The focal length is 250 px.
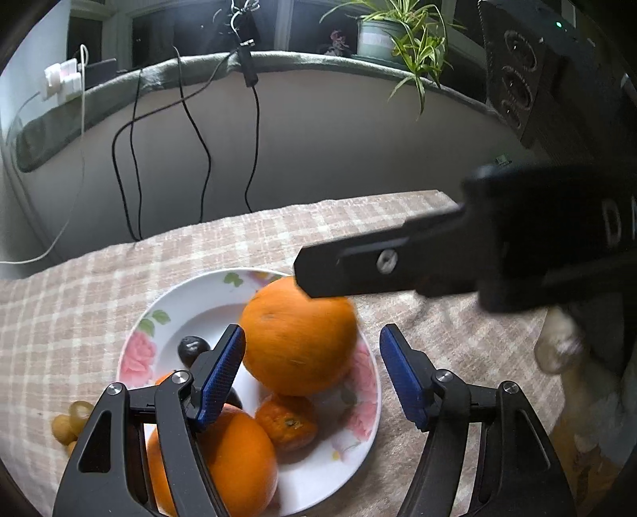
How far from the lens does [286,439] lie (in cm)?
10.9

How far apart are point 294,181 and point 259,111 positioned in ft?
0.480

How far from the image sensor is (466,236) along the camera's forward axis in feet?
0.113

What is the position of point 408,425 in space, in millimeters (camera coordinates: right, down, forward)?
(70, 120, 142)

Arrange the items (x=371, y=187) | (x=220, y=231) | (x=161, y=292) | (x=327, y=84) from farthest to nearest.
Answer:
(x=371, y=187) > (x=327, y=84) > (x=220, y=231) > (x=161, y=292)

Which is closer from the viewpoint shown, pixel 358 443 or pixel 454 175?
pixel 358 443

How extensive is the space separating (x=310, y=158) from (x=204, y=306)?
325 mm

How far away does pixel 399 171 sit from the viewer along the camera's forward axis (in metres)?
0.491

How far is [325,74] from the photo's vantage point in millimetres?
295

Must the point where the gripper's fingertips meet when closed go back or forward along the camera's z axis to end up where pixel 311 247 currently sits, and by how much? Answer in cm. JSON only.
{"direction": "back", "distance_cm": 5.1}

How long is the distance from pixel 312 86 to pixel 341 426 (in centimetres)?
41.5

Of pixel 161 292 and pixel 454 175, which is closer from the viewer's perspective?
pixel 161 292

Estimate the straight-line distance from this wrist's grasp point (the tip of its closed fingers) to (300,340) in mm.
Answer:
20

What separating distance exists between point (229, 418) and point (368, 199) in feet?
1.057

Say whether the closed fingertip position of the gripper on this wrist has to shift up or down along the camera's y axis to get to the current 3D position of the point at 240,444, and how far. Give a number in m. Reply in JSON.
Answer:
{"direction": "down", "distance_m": 0.041}

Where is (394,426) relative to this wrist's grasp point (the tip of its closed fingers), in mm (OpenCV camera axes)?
(59, 83, 11)

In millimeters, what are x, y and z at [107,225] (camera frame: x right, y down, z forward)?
(-376, -69, 323)

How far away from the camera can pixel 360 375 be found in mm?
147

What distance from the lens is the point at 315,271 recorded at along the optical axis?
77 mm

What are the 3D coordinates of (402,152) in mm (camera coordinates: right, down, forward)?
(187, -234, 455)

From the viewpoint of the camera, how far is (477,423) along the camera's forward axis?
0.455 ft

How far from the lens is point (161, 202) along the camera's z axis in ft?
1.146

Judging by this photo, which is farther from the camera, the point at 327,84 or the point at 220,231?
the point at 327,84

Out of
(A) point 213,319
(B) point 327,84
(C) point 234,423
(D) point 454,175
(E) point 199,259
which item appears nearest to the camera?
(C) point 234,423

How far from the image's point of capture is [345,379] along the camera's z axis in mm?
149

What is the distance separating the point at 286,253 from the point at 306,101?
0.254m

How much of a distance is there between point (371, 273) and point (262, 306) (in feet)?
0.258
